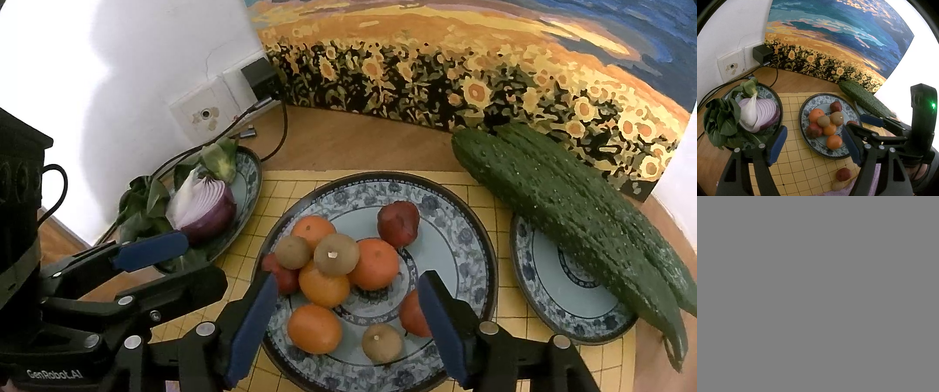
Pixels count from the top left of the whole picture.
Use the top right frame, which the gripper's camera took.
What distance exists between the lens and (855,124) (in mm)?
128

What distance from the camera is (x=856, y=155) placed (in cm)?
6.5

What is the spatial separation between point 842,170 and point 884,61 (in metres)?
0.367

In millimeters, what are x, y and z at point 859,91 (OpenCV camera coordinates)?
(142, -35, 262)

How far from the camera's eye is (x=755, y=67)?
26.2 cm

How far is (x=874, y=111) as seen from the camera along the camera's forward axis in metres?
0.265

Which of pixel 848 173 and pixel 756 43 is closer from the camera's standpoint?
pixel 848 173

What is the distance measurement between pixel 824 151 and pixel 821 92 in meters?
0.180

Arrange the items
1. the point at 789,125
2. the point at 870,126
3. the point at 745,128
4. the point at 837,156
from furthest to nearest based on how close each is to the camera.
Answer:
1. the point at 870,126
2. the point at 789,125
3. the point at 837,156
4. the point at 745,128

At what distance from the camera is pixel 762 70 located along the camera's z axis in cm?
27.0

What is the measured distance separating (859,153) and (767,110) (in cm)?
14.4

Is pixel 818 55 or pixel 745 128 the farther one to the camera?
pixel 818 55

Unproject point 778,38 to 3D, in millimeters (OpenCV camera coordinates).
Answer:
(-106, -194, 212)

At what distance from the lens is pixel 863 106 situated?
10.80 inches

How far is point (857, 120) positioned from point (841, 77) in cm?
16.4

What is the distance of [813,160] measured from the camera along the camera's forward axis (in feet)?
0.527

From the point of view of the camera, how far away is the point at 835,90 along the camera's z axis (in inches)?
12.63
